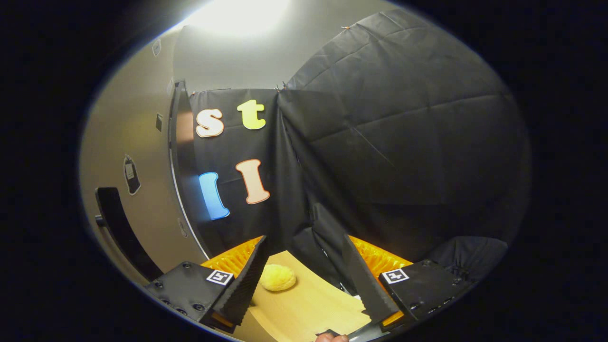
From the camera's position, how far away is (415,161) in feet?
1.32

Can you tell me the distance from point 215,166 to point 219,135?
226 mm

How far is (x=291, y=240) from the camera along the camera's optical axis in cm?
103.5

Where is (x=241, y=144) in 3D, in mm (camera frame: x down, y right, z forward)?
(-227, -425, 916)

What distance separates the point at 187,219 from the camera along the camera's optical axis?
25.1cm

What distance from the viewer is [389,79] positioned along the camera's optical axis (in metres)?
0.37

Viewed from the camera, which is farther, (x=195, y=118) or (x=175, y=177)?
(x=195, y=118)

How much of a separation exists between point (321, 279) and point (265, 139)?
103.2 centimetres

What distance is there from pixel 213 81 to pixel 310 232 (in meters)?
1.53

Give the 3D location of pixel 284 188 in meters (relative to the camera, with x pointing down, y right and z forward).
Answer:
(0.110, -0.148, 1.059)

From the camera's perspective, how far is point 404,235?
51.9 centimetres

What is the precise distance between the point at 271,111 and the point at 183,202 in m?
1.07

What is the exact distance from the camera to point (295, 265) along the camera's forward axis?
0.66 m

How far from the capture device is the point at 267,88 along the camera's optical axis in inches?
44.26

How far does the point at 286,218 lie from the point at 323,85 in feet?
3.23

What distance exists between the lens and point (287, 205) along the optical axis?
1.04 metres

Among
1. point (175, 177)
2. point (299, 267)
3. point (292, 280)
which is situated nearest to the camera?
point (175, 177)

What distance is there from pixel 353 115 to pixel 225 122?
787mm

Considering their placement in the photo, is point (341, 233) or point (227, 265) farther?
point (341, 233)

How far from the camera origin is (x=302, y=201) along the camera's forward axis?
1.06m

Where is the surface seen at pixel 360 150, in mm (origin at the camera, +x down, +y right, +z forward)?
(-114, 227, 590)

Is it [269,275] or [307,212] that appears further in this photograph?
[307,212]

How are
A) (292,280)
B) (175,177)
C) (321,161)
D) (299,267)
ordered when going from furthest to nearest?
1. (321,161)
2. (299,267)
3. (292,280)
4. (175,177)
